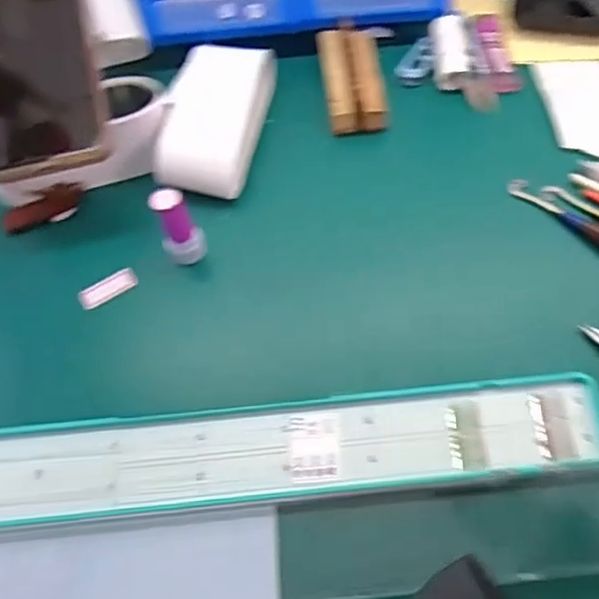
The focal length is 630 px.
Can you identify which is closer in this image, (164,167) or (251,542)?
(251,542)

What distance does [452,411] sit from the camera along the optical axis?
367 mm

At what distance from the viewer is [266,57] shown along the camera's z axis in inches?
19.09

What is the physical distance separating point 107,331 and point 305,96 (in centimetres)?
23.4

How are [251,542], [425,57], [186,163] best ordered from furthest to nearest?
[425,57] > [186,163] > [251,542]

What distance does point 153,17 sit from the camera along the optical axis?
0.498m

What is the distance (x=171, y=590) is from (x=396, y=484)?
132 millimetres

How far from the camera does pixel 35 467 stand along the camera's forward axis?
0.378 metres

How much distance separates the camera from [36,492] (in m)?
0.369

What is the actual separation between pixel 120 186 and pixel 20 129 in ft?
0.812

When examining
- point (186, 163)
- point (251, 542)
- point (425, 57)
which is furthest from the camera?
point (425, 57)

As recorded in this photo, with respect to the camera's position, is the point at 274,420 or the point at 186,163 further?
the point at 186,163

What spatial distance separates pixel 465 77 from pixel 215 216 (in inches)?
8.89

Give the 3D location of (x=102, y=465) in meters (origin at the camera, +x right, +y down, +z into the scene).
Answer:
(-0.110, 0.096, 0.374)

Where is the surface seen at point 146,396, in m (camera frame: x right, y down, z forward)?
(-0.110, 0.072, 0.483)

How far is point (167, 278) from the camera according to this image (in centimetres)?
47.1

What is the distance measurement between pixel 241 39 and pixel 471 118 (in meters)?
0.188

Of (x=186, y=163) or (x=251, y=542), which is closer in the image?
(x=251, y=542)

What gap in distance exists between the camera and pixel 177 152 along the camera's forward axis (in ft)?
1.440

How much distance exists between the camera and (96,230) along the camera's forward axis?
47.7 centimetres

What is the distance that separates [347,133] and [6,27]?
31.4 cm

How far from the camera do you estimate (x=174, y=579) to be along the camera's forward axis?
331mm

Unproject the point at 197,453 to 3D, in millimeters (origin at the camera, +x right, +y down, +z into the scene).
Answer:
(-56, 90, 370)
